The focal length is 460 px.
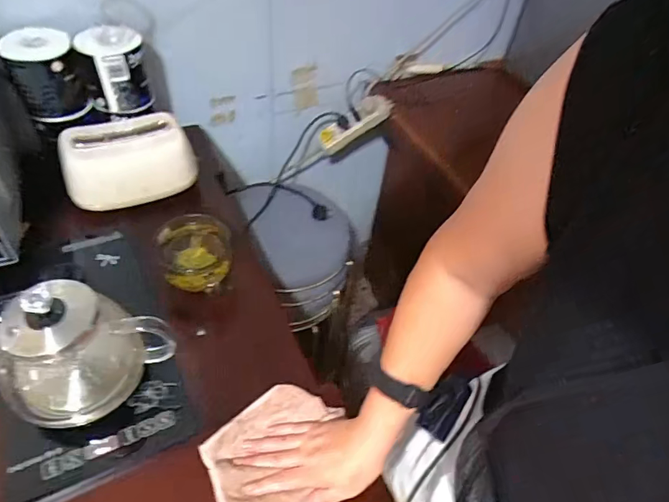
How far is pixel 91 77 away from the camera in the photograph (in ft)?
2.264

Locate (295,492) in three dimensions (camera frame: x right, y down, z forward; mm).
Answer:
(-42, 256, 487)

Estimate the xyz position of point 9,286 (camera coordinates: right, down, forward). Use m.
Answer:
(-0.438, 0.047, 0.622)

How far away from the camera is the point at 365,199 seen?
4.269 feet

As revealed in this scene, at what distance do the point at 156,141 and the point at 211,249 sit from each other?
7.73 inches

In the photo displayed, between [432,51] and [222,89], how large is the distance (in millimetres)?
440

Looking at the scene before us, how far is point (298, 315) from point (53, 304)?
513 mm

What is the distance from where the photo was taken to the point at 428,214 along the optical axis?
4.118 feet

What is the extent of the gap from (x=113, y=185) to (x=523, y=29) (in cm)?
91.1

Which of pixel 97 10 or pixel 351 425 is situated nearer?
pixel 351 425

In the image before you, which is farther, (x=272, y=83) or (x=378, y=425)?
(x=272, y=83)

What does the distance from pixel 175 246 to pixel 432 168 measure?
731 millimetres

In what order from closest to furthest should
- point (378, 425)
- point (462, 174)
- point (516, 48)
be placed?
1. point (378, 425)
2. point (516, 48)
3. point (462, 174)

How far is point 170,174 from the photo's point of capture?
0.730 m

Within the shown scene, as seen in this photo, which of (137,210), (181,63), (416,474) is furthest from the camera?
(181,63)

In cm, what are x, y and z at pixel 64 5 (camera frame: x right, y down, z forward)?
(-41.7, -38.0, 72.1)

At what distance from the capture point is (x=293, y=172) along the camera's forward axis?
3.505 feet

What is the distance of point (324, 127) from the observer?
1.005 meters

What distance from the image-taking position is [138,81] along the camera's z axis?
71.6 centimetres

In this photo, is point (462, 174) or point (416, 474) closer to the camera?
point (416, 474)

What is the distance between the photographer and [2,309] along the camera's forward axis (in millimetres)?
633

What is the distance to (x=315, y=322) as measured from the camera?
958 millimetres

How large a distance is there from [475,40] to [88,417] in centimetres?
98.7
